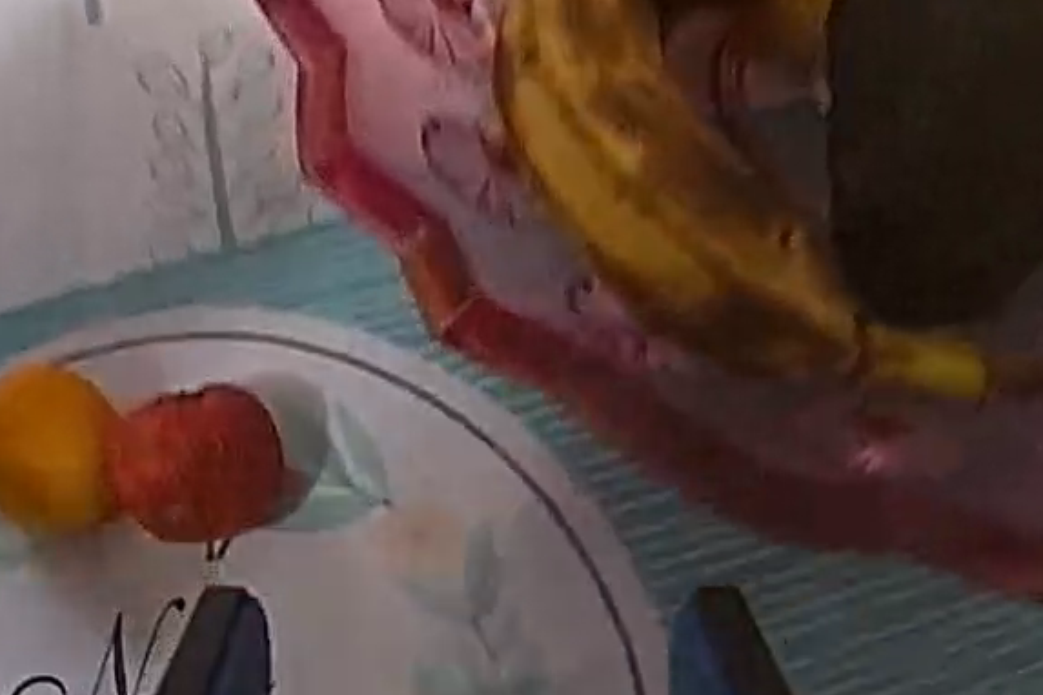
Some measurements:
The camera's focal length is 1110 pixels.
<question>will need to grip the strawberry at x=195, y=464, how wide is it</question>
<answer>33 mm</answer>
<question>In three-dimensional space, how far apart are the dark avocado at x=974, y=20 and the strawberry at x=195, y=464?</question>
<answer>154 mm</answer>
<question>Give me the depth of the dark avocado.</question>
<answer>158 mm</answer>
